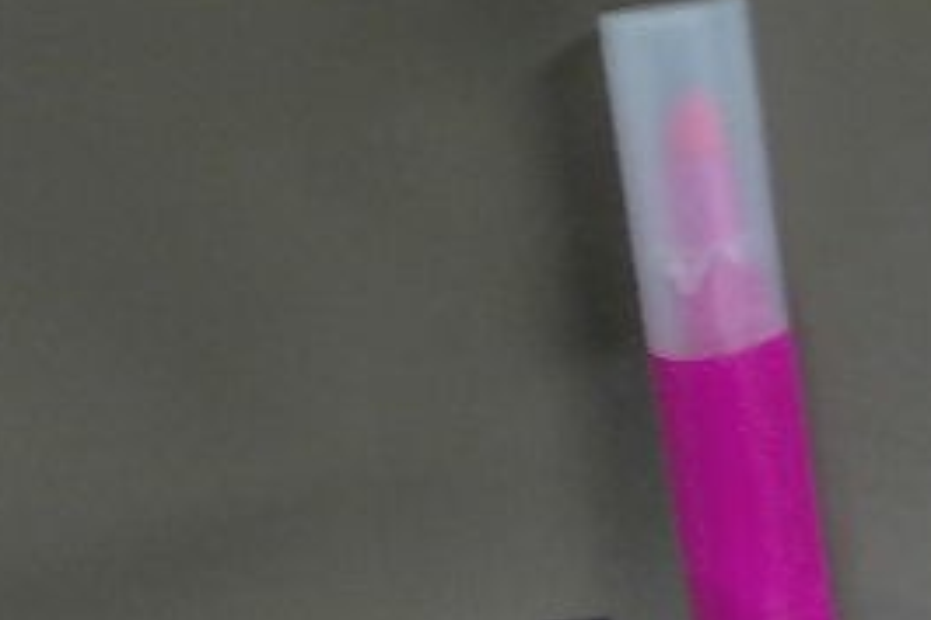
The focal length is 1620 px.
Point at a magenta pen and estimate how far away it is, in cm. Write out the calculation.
Pixel: (684, 78)
Edges: (673, 497), (815, 476)
Size in pixels = sqrt((815 - 673)^2 + (497 - 476)^2) = 144 px
Real size: about 1.5 cm
Depth = focal length * real size / size in pixels = 1620 * 1.5 / 144 = 16.9 cm
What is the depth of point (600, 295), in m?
0.180
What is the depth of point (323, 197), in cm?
18.0
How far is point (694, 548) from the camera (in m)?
0.175
